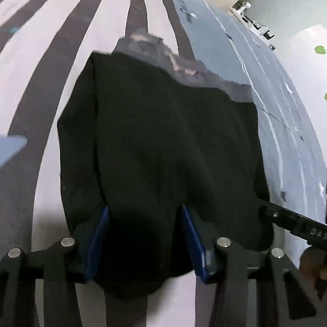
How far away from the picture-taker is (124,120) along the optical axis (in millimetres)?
138

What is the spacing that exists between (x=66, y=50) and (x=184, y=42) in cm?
25.2

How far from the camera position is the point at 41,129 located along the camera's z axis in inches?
5.77

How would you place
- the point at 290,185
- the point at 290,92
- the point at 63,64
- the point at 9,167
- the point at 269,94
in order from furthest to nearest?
the point at 290,92, the point at 269,94, the point at 290,185, the point at 63,64, the point at 9,167

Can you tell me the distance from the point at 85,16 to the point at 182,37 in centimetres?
21.1

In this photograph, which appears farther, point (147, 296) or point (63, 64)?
point (63, 64)

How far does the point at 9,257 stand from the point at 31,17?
32.8cm

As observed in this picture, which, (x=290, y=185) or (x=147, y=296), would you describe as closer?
(x=147, y=296)

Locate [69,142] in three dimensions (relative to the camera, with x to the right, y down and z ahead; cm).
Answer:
(-7.8, -1.7, 14.3)

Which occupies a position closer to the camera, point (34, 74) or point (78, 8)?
point (34, 74)

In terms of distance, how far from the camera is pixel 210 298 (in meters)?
0.181

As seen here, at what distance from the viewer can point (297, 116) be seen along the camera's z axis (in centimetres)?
67.2

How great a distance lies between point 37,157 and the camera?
138 millimetres

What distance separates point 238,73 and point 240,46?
25.4cm

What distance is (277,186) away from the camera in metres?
0.342

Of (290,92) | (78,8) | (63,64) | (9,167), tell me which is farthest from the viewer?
(290,92)

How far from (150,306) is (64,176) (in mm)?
150

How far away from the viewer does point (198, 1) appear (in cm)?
58.4

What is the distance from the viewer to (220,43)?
45.2 cm

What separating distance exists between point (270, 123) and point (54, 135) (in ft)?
1.558

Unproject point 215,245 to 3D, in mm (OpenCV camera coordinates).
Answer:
(23, 35, 73)

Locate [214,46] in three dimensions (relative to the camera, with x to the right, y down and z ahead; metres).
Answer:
(0.142, -0.302, 0.412)

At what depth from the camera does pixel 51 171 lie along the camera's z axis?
0.466 ft
